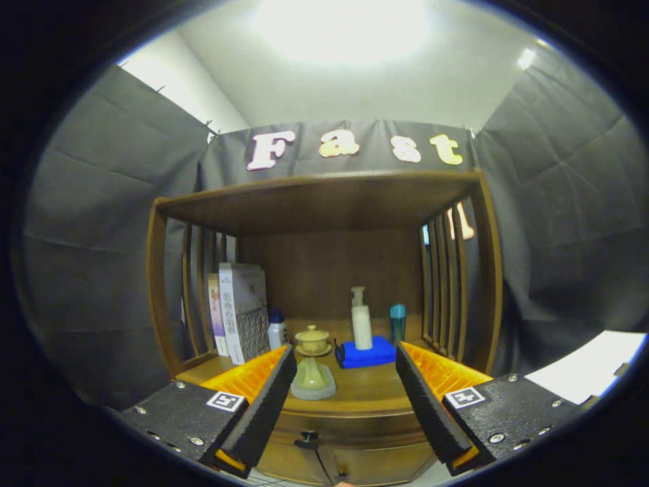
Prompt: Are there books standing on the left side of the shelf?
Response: Yes, on the left.

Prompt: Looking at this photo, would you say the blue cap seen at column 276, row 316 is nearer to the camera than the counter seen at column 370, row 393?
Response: no

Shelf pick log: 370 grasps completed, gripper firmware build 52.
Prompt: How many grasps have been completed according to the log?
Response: The log shows 370 grasps completed.

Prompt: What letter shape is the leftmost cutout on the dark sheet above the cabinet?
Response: A capital F.

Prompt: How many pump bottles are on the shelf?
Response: There is one pump bottle.

